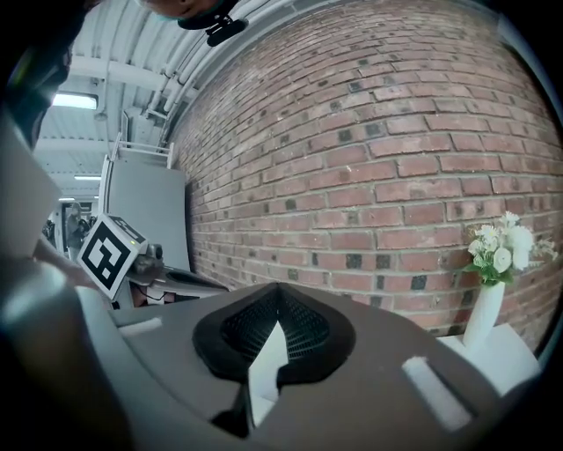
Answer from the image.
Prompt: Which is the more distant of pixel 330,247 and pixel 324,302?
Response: Pixel 330,247.

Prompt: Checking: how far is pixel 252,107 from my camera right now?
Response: 51 cm.

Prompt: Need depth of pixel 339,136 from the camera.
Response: 32 cm.

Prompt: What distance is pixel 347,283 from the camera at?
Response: 33 cm.

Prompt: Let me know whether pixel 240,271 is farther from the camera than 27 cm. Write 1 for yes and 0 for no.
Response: 1

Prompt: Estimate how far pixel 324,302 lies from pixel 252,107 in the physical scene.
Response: 75 cm.

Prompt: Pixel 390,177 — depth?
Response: 26 cm.

